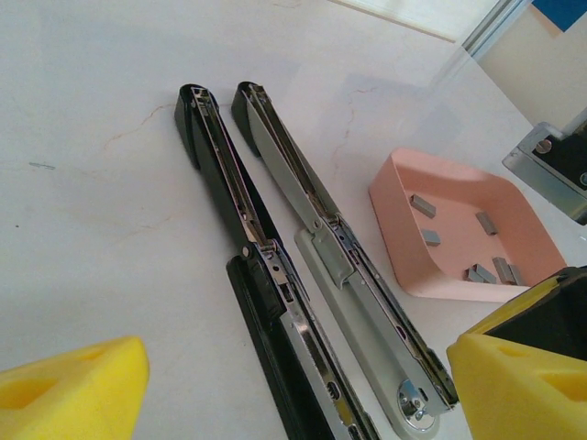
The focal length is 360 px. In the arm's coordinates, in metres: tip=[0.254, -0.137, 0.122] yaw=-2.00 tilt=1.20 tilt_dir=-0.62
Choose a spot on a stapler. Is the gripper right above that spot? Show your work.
Stapler: pixel (413, 385)
Spot straight below the gripper: (197, 428)
Gap right in the image ≈ 0.115 m
Gap up in the image ≈ 0.027 m
Image right, in the arm's axes = (cos(yaw), sin(yaw)) = (cos(-2.00), sin(-2.00)) = (-0.416, -0.909)
Image up, in the arm's axes = (-sin(yaw), cos(yaw)) = (0.909, -0.416)
Move = gap right × image right + gap up × image up = 0.115 × (-0.416, -0.909) + 0.027 × (0.909, -0.416) = (-0.023, -0.116) m
New position = tip + move = (0.254, -0.137) + (-0.023, -0.116) = (0.231, -0.253) m
Distance to move = √((-0.023)² + (-0.116)²) = 0.118 m
Lined up (within 0.02 m)? 0.118 ≥ 0.02, so no
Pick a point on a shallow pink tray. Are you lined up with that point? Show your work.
Shallow pink tray: pixel (461, 192)
Spot straight below the gripper: (197, 428)
Gap right in the image ≈ 0.233 m
Gap up in the image ≈ 0.233 m
Image right, in the arm's axes = (cos(yaw), sin(yaw)) = (cos(-2.00), sin(-2.00)) = (-0.416, -0.909)
Image up, in the arm's axes = (-sin(yaw), cos(yaw)) = (0.909, -0.416)
Move = gap right × image right + gap up × image up = 0.233 × (-0.416, -0.909) + 0.233 × (0.909, -0.416) = (0.115, -0.309) m
New position = tip + move = (0.254, -0.137) + (0.115, -0.309) = (0.369, -0.446) m
Distance to move = √(0.115² + (-0.309)²) = 0.330 m
Lined up (within 0.02 m)? 0.330 ≥ 0.02, so no
